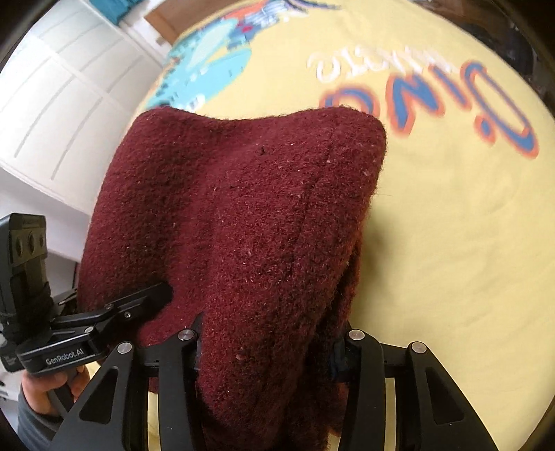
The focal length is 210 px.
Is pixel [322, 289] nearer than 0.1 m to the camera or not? yes
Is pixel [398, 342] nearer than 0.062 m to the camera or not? no
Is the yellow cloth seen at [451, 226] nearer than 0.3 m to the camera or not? yes
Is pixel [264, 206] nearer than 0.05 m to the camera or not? no
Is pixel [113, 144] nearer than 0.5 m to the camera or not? no
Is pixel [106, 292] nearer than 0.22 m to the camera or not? yes
